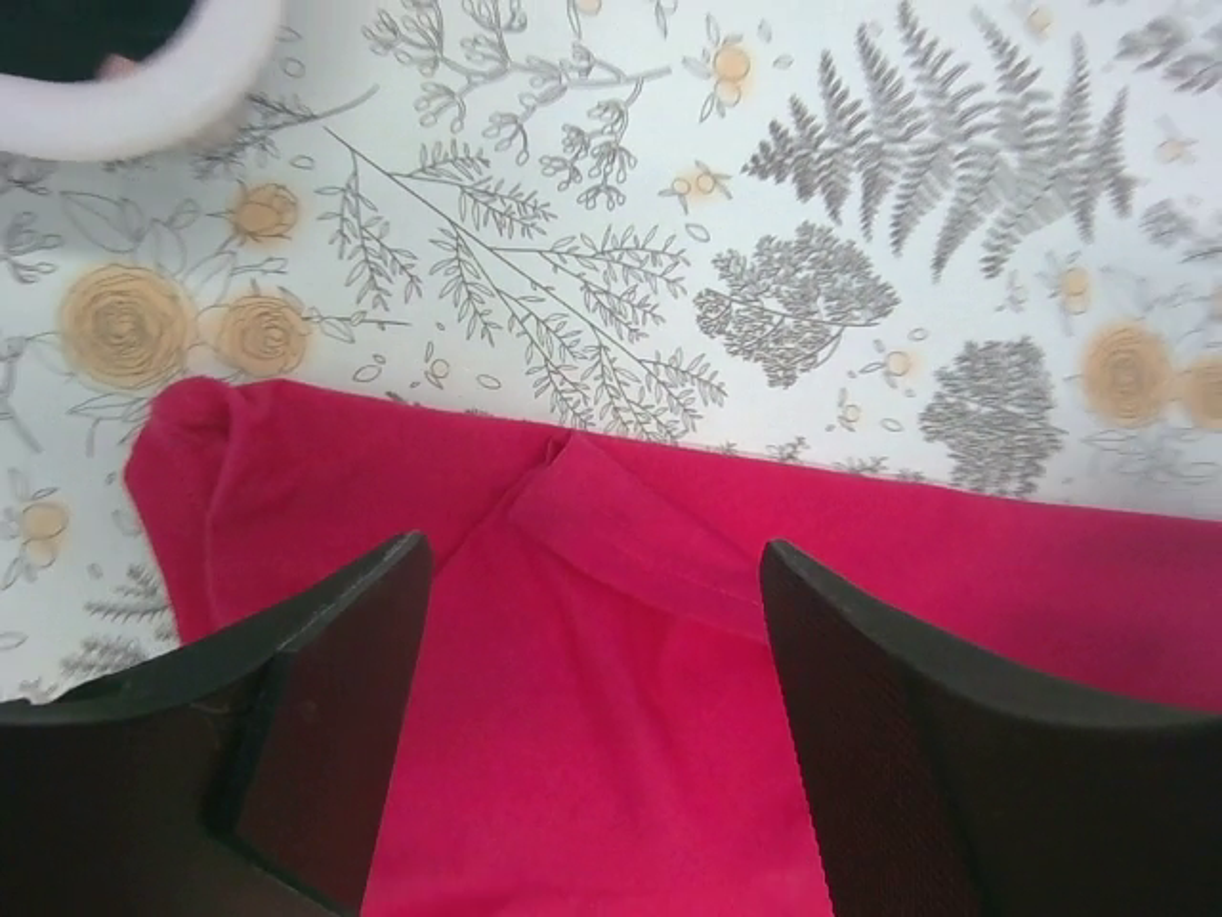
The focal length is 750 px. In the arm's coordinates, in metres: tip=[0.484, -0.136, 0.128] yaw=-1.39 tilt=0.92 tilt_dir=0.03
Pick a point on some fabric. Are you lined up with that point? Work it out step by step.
Fabric: at (596, 765)
Spot straight below the gripper: (534, 527)
Gap right in the image ≈ 0.021 m
Gap up in the image ≈ -0.079 m
Image right, in the arm's axes = (cos(yaw), sin(yaw)) = (cos(-1.39), sin(-1.39)) = (0.180, -0.984)
Image up, in the arm's axes = (-sin(yaw), cos(yaw)) = (0.984, 0.180)
Move = gap right · image right + gap up · image up = 0.021 · (0.180, -0.984) + (-0.079) · (0.984, 0.180) = (-0.074, -0.035) m
Target = tip + move = (0.484, -0.136) + (-0.074, -0.035) = (0.410, -0.171) m
Length of the move = √((-0.074)² + (-0.035)²) = 0.082 m
Lined up (within 0.02 m)? 0.082 ≥ 0.02, so no
